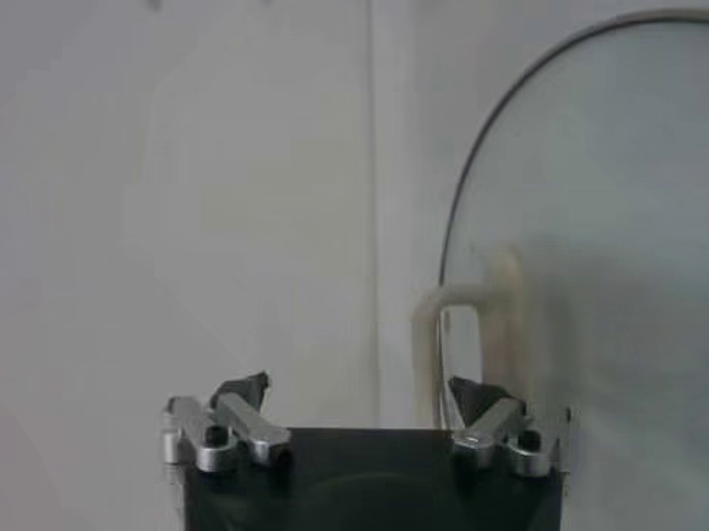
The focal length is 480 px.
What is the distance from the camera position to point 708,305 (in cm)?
15.9

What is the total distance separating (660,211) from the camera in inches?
6.85

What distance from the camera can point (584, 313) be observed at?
0.707ft

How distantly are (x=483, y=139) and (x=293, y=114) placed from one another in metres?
0.307

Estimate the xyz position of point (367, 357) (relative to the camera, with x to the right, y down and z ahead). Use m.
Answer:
(0.015, 0.110, 0.574)

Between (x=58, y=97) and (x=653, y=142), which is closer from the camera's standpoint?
(x=653, y=142)

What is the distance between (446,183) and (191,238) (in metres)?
0.318

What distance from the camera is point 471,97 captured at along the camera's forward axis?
0.307 meters

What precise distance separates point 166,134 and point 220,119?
0.062 meters

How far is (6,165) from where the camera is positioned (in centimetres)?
50.6

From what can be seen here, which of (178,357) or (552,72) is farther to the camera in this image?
(178,357)

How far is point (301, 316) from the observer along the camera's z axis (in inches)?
22.11

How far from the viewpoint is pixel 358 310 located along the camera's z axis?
0.568 meters

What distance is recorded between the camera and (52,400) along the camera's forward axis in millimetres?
532

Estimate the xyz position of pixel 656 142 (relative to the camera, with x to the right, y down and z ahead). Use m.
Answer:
(0.108, -0.044, 0.173)

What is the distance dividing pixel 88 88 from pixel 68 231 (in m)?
0.159

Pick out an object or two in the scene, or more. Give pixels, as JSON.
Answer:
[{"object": "handle", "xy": [465, 312]}]

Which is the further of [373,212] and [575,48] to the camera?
[373,212]
